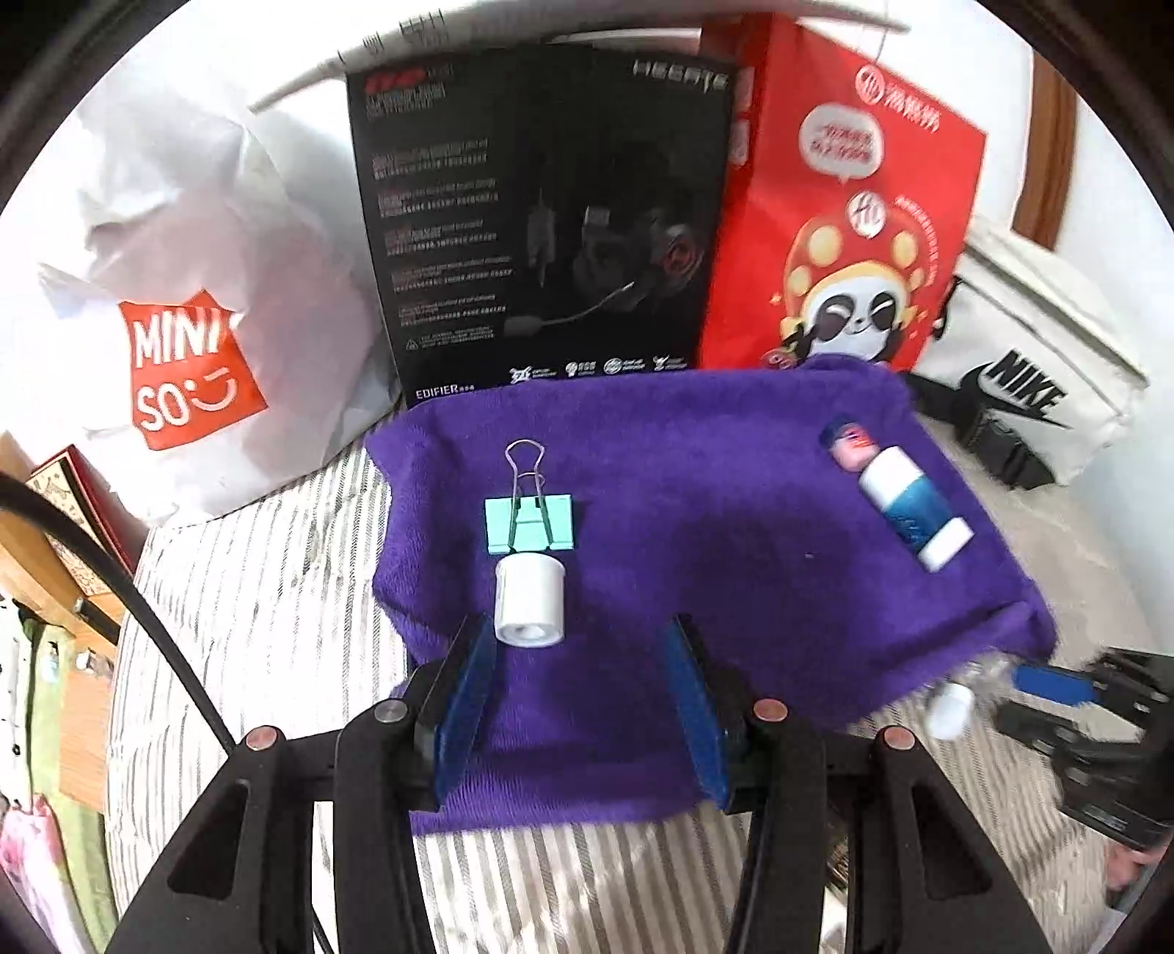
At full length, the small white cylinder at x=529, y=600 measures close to 1.7 in.
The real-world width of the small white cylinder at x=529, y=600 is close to 1.1 in.
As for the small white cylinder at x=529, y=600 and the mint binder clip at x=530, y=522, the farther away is the mint binder clip.
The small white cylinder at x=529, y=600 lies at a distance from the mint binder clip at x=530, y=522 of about 2.0 in.
